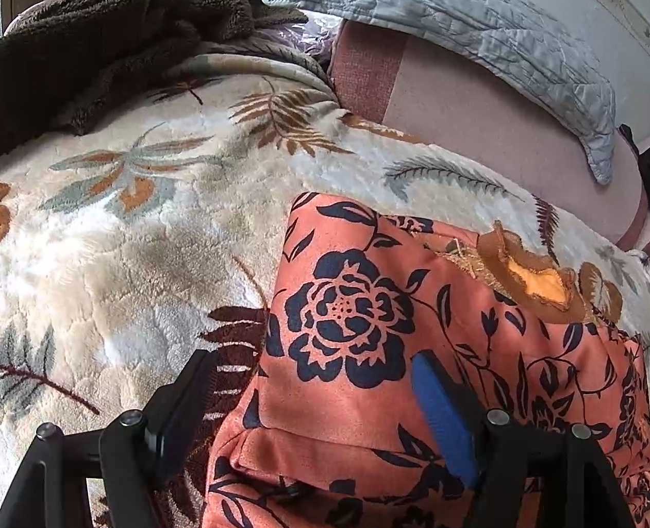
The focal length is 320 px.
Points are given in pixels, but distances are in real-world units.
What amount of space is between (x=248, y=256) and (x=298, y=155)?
139 mm

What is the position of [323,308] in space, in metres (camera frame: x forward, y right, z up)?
(0.153, 0.000, -0.022)

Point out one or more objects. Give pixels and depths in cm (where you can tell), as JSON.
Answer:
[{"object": "grey quilted pillow", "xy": [468, 20], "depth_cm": 28.6}, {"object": "gold lace neckline", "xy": [519, 277]}, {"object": "leaf-patterned blanket", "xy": [81, 252], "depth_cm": 14.4}, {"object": "dark brown fleece", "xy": [81, 46]}, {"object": "pink headboard cushion", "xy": [494, 123], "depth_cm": 41.7}]

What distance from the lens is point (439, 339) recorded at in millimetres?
168

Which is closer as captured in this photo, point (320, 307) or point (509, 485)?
point (509, 485)

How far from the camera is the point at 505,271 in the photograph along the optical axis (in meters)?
0.26

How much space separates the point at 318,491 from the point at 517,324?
0.568 feet

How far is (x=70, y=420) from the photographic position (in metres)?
0.10

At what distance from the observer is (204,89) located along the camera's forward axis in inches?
12.94

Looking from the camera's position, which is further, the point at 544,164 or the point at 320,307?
the point at 544,164

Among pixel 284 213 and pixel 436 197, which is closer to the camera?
pixel 284 213

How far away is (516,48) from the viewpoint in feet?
0.96

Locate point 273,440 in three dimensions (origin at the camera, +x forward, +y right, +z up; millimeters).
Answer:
(118, -21, -75)

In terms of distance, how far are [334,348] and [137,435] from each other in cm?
9.3

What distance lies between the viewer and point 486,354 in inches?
7.04

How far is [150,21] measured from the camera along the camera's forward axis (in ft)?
0.88

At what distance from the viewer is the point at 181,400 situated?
77mm

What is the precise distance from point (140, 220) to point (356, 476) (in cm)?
18.4
